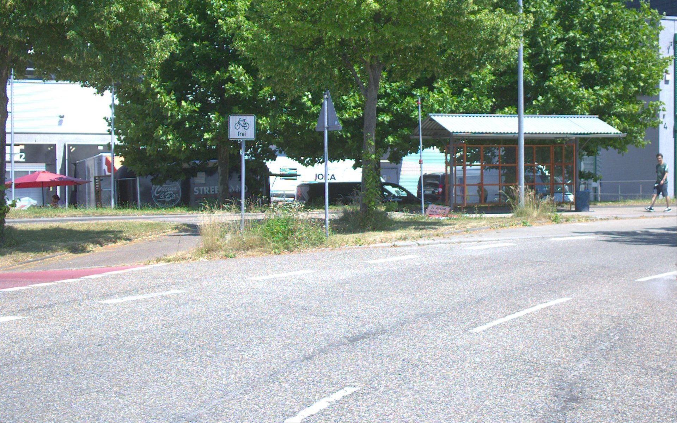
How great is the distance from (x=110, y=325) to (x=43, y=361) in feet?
7.47

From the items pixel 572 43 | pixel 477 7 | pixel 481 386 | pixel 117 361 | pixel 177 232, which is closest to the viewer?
pixel 481 386

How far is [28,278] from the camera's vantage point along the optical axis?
18.2 metres

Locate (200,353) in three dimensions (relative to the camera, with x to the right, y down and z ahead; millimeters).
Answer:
(-1157, 1235, 10273)

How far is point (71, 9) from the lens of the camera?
20.5 m

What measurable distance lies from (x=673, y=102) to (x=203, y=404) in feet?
133

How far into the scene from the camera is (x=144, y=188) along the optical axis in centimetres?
3822

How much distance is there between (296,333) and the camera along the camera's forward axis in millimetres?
11445

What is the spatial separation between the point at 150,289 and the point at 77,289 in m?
0.98

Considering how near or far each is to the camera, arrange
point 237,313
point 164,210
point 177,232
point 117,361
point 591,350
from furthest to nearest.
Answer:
1. point 164,210
2. point 177,232
3. point 237,313
4. point 591,350
5. point 117,361

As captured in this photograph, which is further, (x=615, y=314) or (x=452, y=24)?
(x=452, y=24)

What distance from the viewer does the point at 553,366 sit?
32.8 ft

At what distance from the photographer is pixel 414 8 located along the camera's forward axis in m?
23.3

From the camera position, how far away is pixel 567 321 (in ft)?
41.7

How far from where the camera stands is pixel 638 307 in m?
14.0

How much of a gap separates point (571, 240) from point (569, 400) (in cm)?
1567

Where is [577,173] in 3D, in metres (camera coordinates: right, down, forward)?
(8.37, -1.16, 41.95)

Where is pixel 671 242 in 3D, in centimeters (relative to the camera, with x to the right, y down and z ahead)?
(679, 71, 2445)

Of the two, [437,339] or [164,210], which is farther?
[164,210]

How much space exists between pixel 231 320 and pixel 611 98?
26239mm

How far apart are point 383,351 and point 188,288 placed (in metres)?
5.34

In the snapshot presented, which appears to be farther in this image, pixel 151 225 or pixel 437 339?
pixel 151 225

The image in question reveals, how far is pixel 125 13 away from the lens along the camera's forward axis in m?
21.0
